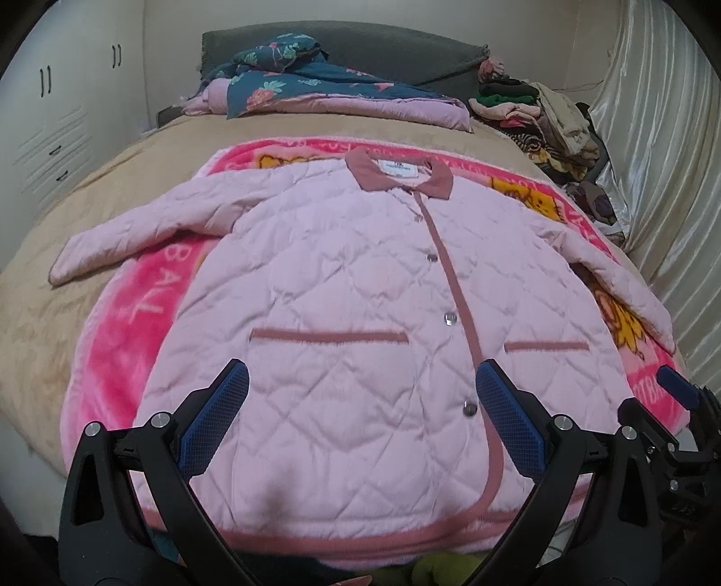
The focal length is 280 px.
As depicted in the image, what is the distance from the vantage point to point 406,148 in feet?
2.44

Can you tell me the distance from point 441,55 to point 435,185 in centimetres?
180.1

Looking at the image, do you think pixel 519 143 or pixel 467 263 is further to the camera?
pixel 519 143

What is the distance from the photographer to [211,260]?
29.7cm

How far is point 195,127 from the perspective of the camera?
96.2 centimetres

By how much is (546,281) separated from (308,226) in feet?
1.17

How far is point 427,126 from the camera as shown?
3.640 feet

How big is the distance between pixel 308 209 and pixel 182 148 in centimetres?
75.3

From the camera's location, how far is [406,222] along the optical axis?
0.41 metres

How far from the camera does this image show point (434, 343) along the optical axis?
25.4 centimetres

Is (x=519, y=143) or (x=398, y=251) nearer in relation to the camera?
(x=398, y=251)

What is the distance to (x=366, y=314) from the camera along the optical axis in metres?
0.27

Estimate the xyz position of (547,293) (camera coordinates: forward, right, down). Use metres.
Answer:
(0.326, 0.264, 0.009)

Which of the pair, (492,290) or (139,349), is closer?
(139,349)

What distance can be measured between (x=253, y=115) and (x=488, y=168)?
1.07 meters

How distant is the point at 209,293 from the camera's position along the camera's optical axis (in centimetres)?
26.6

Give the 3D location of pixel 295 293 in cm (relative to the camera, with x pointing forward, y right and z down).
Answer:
(28.5, -6.7, 0.7)
